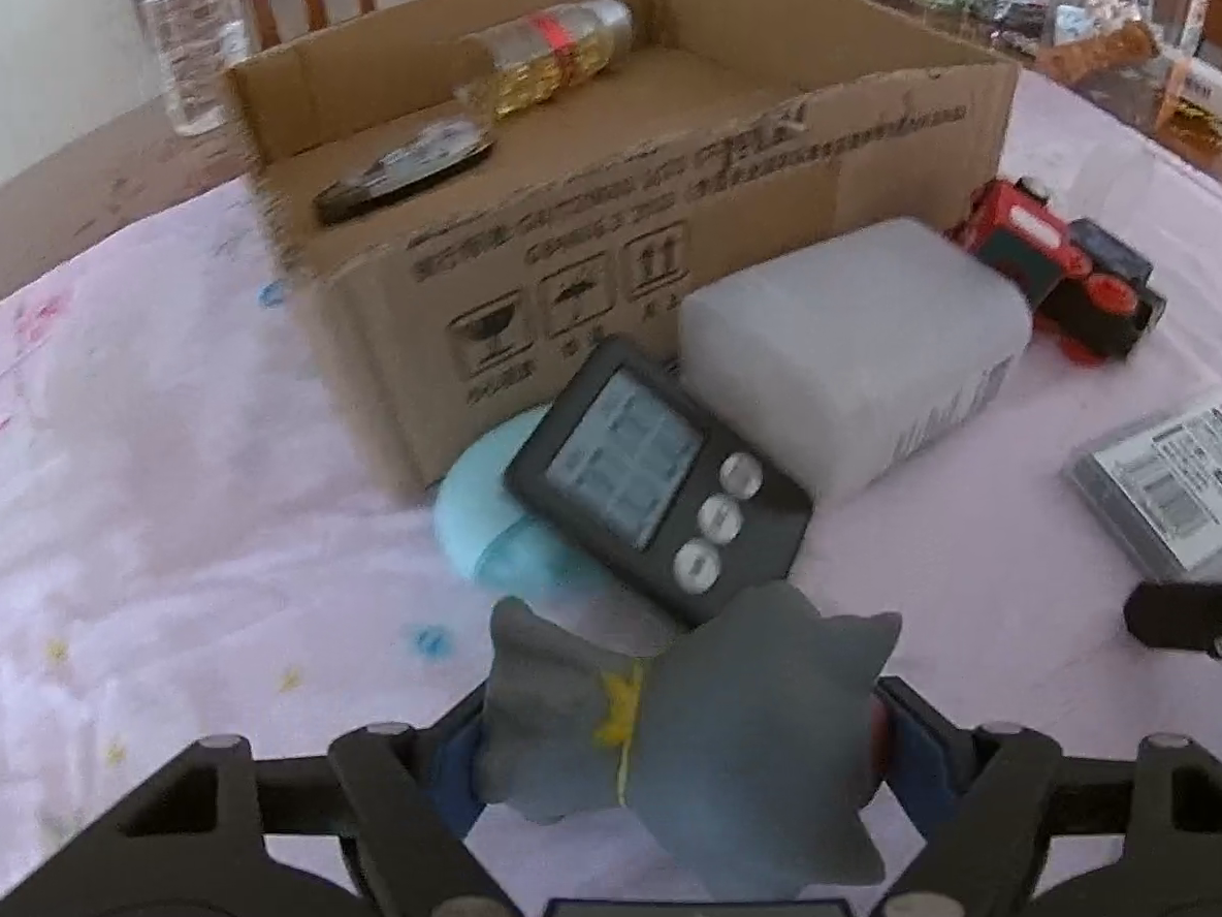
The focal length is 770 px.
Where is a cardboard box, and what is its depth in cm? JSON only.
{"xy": [771, 115], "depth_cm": 18.0}
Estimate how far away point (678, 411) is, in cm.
18.1
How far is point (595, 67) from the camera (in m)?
0.329
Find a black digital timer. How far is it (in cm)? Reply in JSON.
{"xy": [629, 464], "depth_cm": 16.8}
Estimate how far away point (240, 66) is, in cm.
26.1
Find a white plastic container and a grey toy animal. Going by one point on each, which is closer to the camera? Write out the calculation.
White plastic container: pixel (846, 352), depth ≈ 17.7 cm
Grey toy animal: pixel (737, 739), depth ≈ 11.8 cm
Depths: 11.8 < 17.7
Closer: grey toy animal
